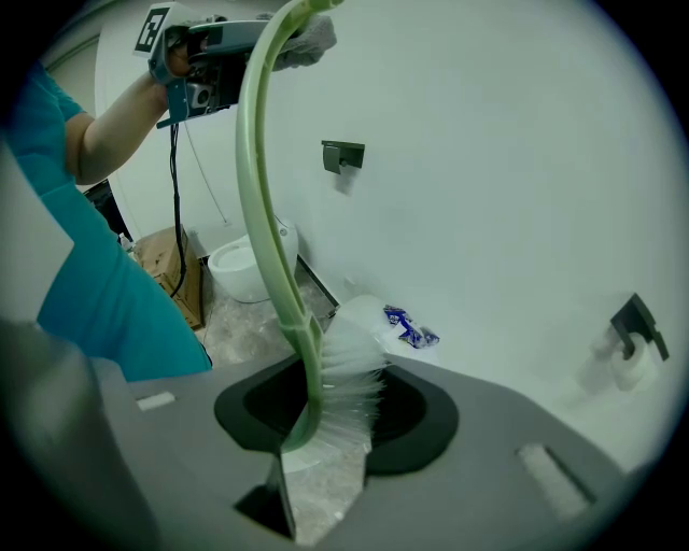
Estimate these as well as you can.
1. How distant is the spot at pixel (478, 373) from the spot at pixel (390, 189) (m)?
Straight-line distance, the spot at pixel (390, 189) to the spot at pixel (478, 373): 0.789 metres.
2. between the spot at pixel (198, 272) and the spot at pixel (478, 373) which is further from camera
Looking at the spot at pixel (198, 272) and the spot at pixel (478, 373), the one further back is the spot at pixel (198, 272).
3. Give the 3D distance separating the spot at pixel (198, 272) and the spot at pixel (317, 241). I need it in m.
The segment joining the spot at pixel (198, 272) and the spot at pixel (317, 241) has a length of 1.256 metres.
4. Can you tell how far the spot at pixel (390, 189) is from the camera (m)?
The spot at pixel (390, 189) appears at a camera distance of 0.554 metres.
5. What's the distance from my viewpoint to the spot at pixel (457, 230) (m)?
The range from the camera to the spot at pixel (457, 230) is 0.416 metres.
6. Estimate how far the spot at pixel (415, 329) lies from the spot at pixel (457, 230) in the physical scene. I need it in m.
From the spot at pixel (457, 230) to the spot at pixel (415, 329) it is 0.322 metres.
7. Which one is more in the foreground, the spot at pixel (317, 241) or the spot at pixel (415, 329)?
Depth-wise, of the spot at pixel (317, 241) and the spot at pixel (415, 329), the nearer is the spot at pixel (415, 329).
